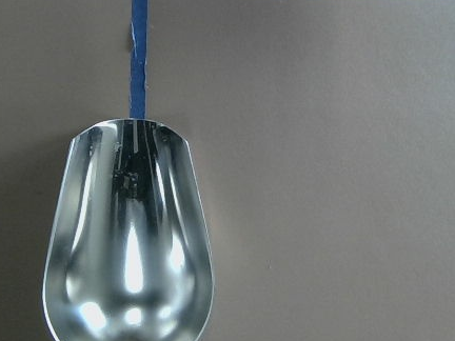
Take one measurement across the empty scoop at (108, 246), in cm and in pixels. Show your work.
Real span ≈ 9.6 cm
Edges: (49, 239), (210, 260)
Span in pixels = √((210 - 49)² + (260 - 239)²) = 162 px
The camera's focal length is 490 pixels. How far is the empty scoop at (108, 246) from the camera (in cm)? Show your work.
Depth = focal length · real span / span in pixels = 490 · 9.6 / 162 = 29.0 cm
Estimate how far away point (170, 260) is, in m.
0.295
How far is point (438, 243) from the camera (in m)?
0.326
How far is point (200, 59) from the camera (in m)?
0.313
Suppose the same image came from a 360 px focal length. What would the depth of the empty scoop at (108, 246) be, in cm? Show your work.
Depth = focal length · real span / span in pixels = 360 · 9.6 / 162 = 21.3 cm
